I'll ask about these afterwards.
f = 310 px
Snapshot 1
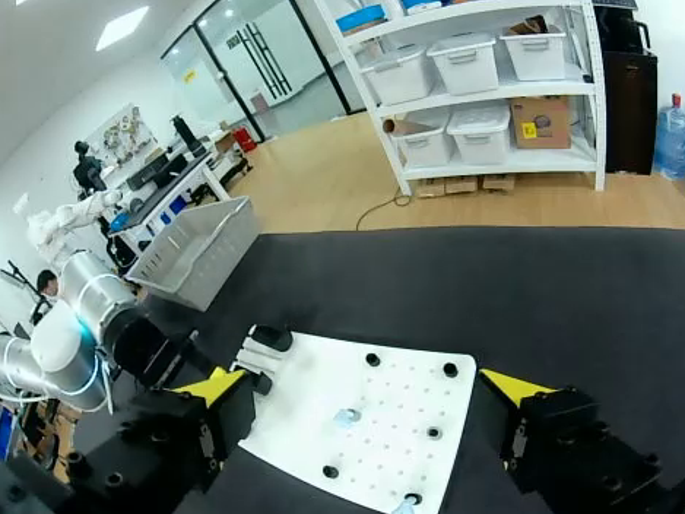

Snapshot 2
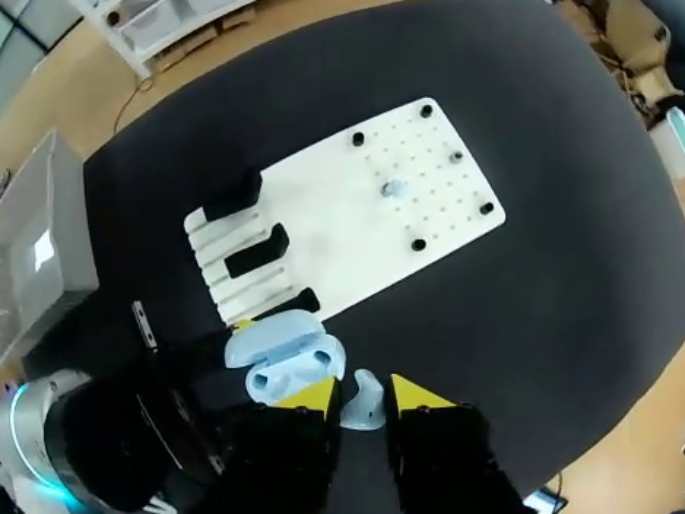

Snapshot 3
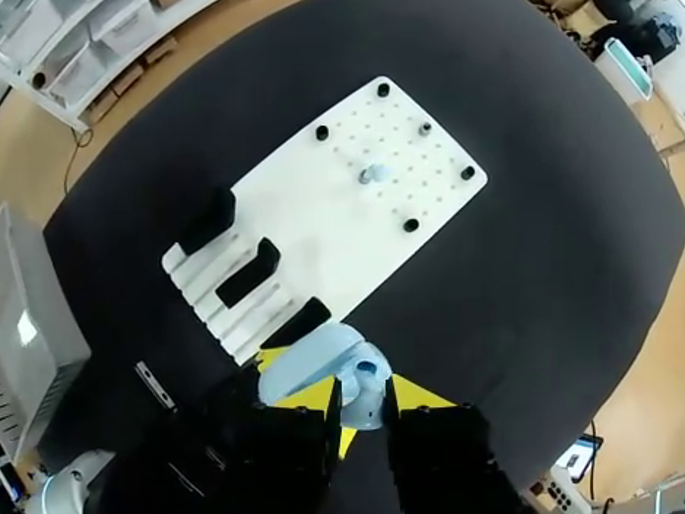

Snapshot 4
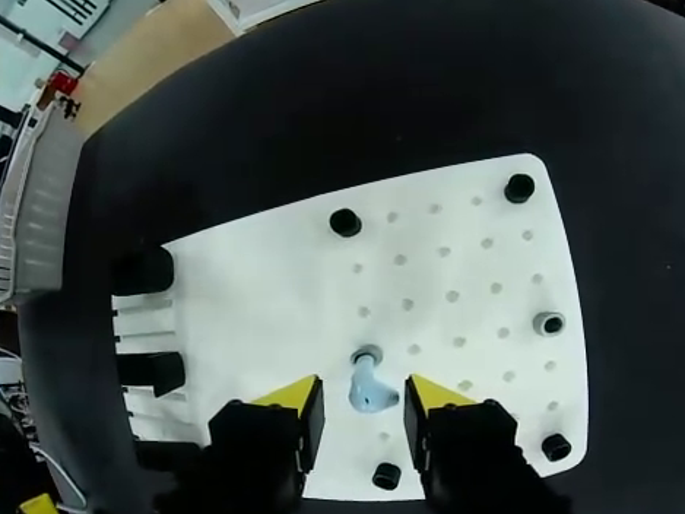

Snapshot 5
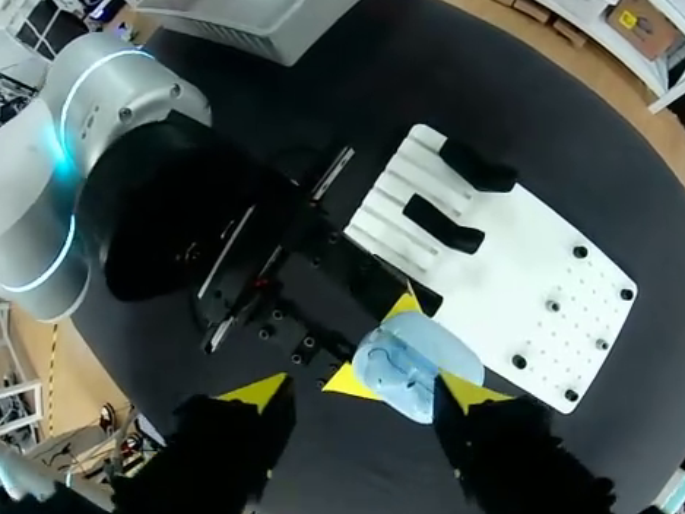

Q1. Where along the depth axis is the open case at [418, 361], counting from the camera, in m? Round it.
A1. 0.1 metres

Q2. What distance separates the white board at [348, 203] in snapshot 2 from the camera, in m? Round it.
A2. 0.3 metres

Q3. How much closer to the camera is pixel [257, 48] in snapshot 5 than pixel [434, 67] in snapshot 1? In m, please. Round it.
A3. 1.0 metres

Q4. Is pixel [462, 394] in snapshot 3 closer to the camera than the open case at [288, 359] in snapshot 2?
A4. no

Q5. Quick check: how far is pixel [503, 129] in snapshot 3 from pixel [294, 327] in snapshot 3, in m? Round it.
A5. 0.3 metres

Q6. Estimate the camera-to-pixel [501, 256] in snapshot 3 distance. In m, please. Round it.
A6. 0.3 metres

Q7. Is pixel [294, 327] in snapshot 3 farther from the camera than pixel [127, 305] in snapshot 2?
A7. no

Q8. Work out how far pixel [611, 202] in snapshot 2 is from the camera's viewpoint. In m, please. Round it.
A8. 0.3 metres

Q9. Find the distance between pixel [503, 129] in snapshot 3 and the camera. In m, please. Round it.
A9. 0.3 metres

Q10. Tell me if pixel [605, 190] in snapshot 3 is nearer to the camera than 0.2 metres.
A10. no

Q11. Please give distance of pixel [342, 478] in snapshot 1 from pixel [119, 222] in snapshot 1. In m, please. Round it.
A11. 2.6 metres

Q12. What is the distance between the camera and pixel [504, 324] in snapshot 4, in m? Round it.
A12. 0.1 metres

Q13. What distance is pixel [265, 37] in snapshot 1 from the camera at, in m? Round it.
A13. 3.2 metres

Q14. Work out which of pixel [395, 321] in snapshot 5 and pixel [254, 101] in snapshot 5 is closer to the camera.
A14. pixel [395, 321] in snapshot 5

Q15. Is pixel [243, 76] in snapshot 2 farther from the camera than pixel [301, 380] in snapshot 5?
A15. yes

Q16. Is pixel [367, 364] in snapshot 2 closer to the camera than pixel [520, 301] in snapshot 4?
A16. no

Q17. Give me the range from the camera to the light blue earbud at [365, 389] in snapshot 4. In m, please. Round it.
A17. 0.1 metres

